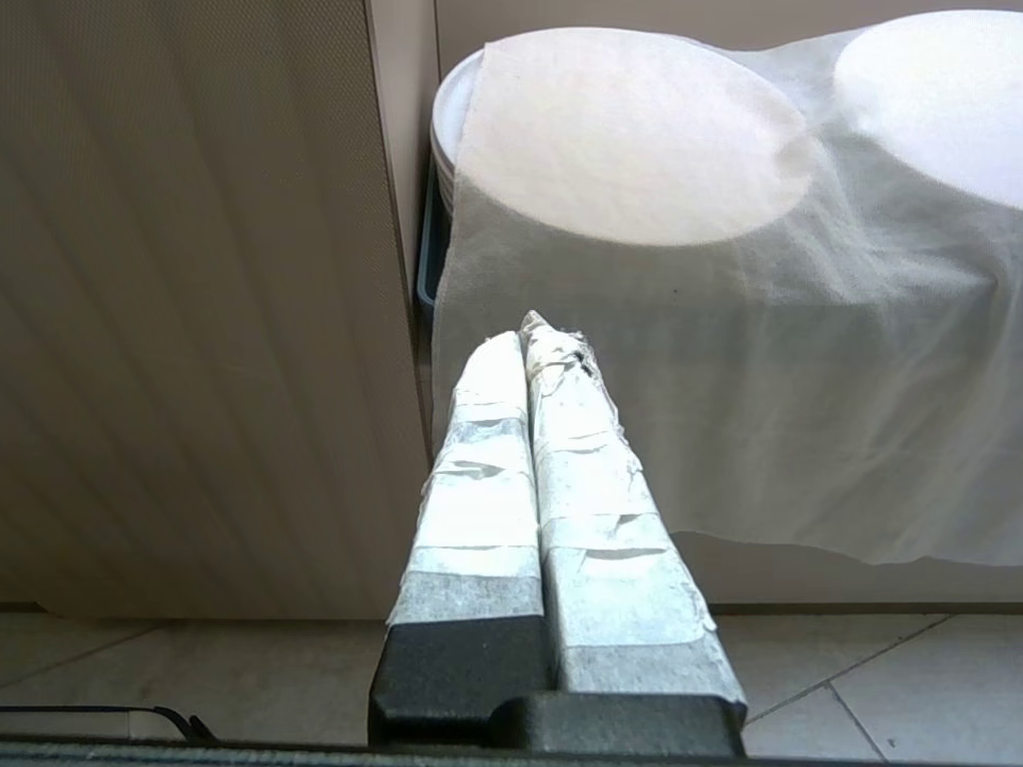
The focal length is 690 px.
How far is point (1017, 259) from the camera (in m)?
0.36
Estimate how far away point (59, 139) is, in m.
0.28
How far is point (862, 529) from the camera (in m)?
0.53
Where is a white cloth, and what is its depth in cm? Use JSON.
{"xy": [865, 331], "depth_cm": 37.6}
